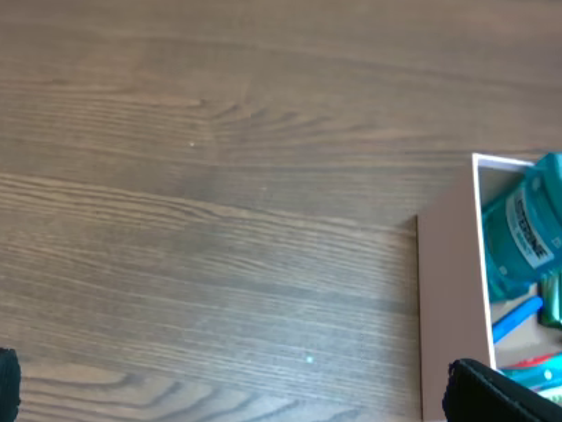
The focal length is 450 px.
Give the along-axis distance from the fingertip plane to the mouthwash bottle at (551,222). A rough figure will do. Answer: The mouthwash bottle at (551,222) is 18 centimetres ahead.
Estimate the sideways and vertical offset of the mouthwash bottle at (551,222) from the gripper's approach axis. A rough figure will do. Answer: Move 21 centimetres to the right and 6 centimetres down.
